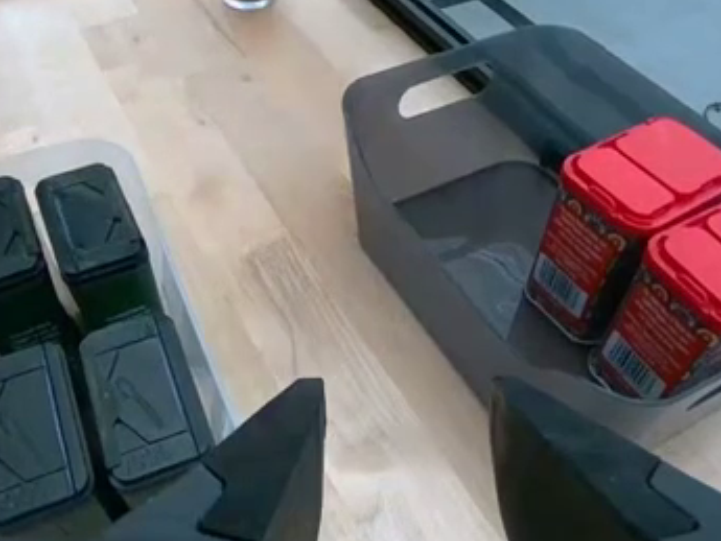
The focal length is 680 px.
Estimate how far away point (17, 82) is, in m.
0.452
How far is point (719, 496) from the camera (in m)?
0.067
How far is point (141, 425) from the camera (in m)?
0.197
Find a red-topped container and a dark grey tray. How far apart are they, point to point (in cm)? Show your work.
Red-topped container: pixel (657, 172), depth ≈ 27.0 cm
Dark grey tray: pixel (452, 166), depth ≈ 39.2 cm
Gap in the image plane ≈ 6.7 cm
Depth gap = 39.2 - 27.0 = 12.2 cm
Distance = sqrt(gap in the image plane^2 + depth gap^2) = sqrt(6.7^2 + 12.2^2) = 13.9 cm
